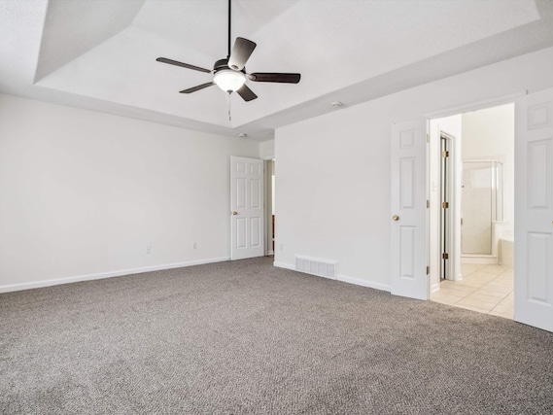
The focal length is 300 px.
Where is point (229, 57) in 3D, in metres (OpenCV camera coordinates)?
(-0.40, -1.27, 2.51)

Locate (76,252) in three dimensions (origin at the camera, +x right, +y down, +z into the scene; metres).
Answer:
(-2.99, 0.67, 4.30)

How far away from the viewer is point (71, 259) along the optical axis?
4257 mm

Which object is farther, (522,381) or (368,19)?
(368,19)

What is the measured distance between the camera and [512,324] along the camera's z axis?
115 inches

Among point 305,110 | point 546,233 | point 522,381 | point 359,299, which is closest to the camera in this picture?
point 522,381

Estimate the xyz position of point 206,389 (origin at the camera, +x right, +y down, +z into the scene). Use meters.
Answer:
(-0.43, 1.12, 1.82)

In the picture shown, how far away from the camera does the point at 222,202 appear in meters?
6.07

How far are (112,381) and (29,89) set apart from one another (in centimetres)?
373

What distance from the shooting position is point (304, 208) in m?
5.10

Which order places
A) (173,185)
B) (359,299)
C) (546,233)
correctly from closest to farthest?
(546,233), (359,299), (173,185)

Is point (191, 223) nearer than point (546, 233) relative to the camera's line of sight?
No

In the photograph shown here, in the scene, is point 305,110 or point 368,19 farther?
point 305,110

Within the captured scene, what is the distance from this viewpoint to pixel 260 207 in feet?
21.7

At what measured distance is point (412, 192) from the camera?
368cm

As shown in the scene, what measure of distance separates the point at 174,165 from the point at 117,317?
306 centimetres

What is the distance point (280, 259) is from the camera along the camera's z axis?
18.1ft

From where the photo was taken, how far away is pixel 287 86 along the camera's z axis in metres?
4.21

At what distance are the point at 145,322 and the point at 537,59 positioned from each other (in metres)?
4.46

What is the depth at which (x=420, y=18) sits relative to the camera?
282 centimetres

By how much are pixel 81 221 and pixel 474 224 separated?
23.7 ft

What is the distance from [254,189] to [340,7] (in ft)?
13.1

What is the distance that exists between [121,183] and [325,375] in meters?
4.22
